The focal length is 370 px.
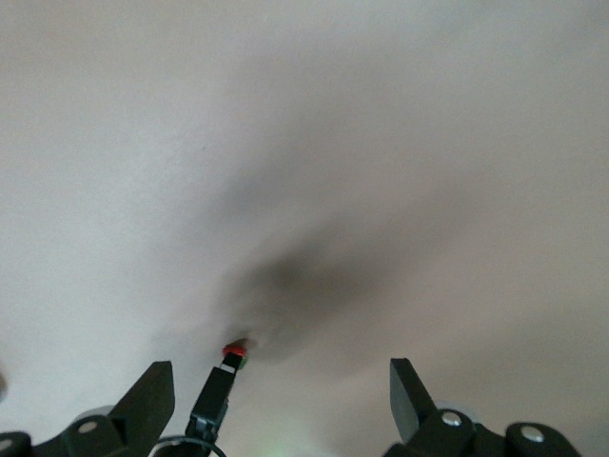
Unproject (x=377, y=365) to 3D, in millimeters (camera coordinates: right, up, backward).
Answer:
(100, -192, -522)

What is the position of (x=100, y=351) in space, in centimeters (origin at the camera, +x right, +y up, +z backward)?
(-31.3, -18.4, -55.3)

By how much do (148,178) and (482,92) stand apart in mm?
336

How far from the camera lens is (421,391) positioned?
118mm

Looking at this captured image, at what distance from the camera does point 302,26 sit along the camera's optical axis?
0.30 meters

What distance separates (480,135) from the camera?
0.34 meters

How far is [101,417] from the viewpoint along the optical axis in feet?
0.35

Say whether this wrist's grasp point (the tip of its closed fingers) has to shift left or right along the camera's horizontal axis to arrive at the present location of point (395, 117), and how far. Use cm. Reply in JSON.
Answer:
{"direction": "right", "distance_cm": 9.2}

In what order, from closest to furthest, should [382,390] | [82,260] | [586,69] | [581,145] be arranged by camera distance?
1. [586,69]
2. [581,145]
3. [82,260]
4. [382,390]

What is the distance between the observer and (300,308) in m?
0.47

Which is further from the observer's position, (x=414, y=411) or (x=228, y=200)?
(x=228, y=200)

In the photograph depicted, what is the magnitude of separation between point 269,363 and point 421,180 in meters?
0.34

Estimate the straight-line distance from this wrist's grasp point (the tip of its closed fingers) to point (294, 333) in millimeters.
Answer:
346

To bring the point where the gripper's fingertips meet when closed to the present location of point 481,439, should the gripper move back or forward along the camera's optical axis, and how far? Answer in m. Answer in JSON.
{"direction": "back", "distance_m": 0.064}

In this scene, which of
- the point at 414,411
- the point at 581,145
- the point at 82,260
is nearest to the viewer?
the point at 414,411

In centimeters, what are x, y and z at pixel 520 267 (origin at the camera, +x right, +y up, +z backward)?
(24.2, -4.2, -41.5)

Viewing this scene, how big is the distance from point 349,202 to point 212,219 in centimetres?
15.3

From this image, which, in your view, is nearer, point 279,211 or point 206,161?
point 206,161

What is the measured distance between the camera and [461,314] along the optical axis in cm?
46.0

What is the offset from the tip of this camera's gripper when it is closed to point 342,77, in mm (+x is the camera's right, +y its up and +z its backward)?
(42, 194, -160)

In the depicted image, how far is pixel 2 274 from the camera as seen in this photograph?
1.561 ft

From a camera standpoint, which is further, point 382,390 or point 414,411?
point 382,390

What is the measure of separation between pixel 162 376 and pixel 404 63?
0.981 feet

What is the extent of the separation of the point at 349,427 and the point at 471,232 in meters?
0.41

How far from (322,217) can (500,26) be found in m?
0.23

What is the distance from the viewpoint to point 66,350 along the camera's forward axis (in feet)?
1.82

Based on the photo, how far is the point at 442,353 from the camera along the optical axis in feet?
1.64
